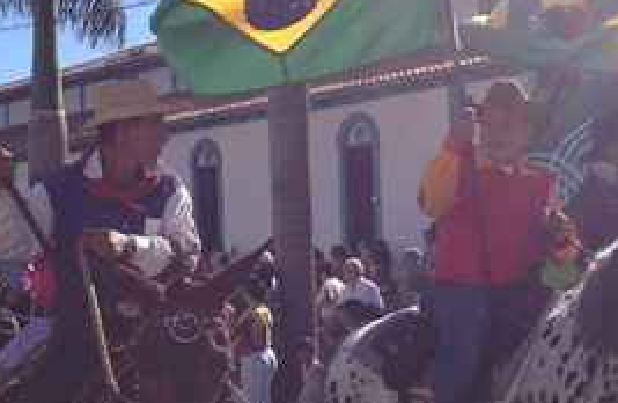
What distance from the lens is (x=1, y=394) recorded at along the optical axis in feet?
19.0

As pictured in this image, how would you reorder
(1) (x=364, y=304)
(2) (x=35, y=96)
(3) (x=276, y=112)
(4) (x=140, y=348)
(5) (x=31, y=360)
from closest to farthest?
(4) (x=140, y=348) → (5) (x=31, y=360) → (1) (x=364, y=304) → (3) (x=276, y=112) → (2) (x=35, y=96)

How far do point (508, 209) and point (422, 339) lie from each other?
0.82 metres

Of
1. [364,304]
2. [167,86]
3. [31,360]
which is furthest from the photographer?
[167,86]

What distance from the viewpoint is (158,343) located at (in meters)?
4.68

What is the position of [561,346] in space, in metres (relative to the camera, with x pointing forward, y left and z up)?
(5.75, -1.12, -0.64)

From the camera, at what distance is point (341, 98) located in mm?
28527

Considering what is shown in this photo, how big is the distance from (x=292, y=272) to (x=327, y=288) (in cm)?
405

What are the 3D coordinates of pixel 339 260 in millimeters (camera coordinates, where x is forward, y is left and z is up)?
(18808, -440, -852)

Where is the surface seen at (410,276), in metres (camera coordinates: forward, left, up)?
(16.06, -1.27, -0.93)

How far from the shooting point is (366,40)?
767 cm

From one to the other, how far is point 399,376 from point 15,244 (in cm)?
218

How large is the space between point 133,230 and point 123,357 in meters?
0.67

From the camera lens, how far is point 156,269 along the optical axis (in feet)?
17.0

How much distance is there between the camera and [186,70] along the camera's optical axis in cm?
785

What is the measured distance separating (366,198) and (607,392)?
2308 centimetres

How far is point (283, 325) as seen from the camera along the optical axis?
12.2 metres

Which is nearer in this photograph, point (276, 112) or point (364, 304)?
point (364, 304)

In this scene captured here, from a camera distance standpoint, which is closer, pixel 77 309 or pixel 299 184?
pixel 77 309

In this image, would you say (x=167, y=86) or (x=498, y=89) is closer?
(x=498, y=89)

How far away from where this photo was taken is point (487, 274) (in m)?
6.23

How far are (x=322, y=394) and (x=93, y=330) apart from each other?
2704 millimetres

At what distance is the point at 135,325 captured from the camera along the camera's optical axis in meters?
4.86
